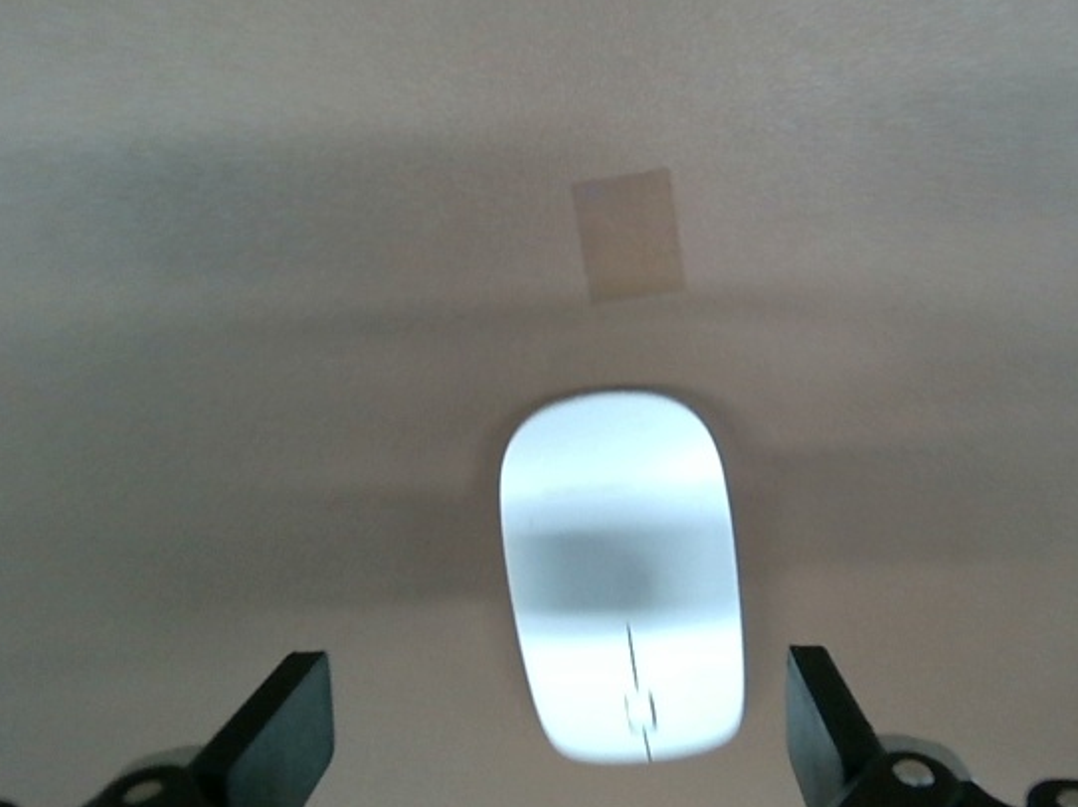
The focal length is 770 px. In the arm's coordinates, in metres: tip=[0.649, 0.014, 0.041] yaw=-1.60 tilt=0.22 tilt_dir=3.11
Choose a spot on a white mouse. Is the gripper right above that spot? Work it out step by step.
White mouse: pixel (615, 513)
Spot straight below the gripper: (571, 554)
Error right in the picture ≈ 0.012 m
Error up in the picture ≈ 0.011 m
Picture right, in the arm's axes = (cos(yaw), sin(yaw)) = (cos(-1.60), sin(-1.60)) = (-0.029, -1.000)
Picture up, in the arm's axes = (-sin(yaw), cos(yaw)) = (1.000, -0.029)
Move = error right · picture right + error up · picture up = 0.012 · (-0.029, -1.000) + 0.011 · (1.000, -0.029) = (0.011, -0.012) m
Target = tip + move = (0.649, 0.014) + (0.011, -0.012) = (0.660, 0.002) m
Distance to move = √(0.011² + (-0.012)²) = 0.016 m
Lined up (within 0.02 m)? 0.016 < 0.02, so yes
